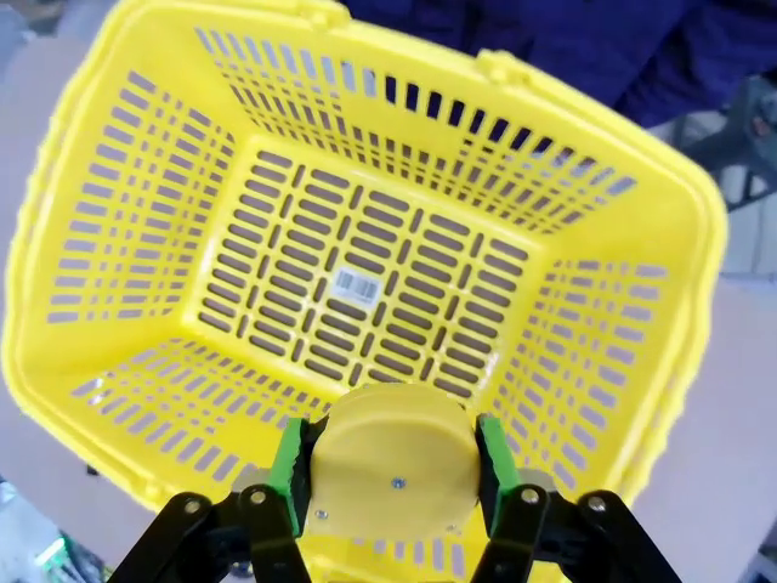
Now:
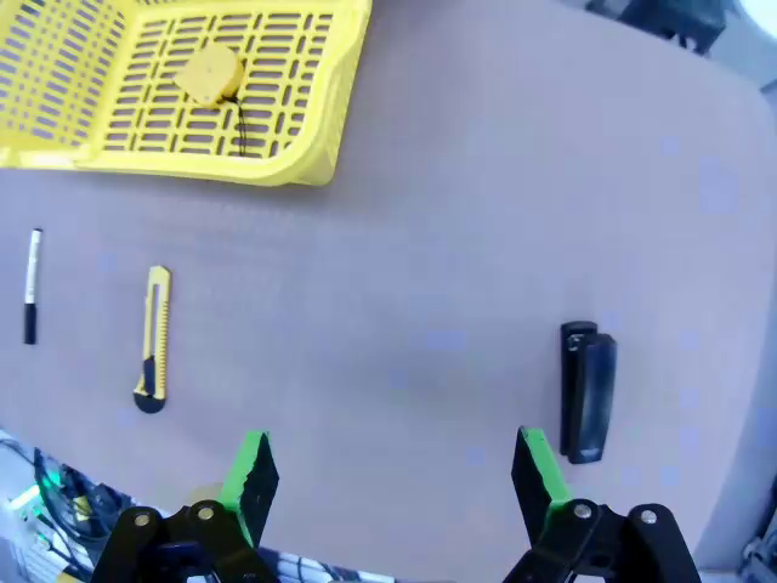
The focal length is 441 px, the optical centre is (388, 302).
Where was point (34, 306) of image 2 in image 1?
hidden
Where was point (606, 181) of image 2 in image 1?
[684, 459]
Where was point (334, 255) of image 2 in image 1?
hidden
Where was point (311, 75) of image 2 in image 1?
[467, 317]
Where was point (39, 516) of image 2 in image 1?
[62, 567]
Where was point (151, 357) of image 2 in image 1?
hidden
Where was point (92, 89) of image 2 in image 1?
[191, 243]
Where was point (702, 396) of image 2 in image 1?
out of view
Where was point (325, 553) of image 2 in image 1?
out of view
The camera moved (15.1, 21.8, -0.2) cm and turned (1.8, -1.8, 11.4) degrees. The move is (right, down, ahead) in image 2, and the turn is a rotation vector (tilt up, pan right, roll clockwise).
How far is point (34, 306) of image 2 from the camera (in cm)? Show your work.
Same point in image 1: hidden, so can't triangulate
Depth ≈ 39.9 cm
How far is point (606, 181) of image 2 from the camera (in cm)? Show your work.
Same point in image 1: (684, 459)
Lens distortion: too large to triangulate
Depth ≈ 35.3 cm
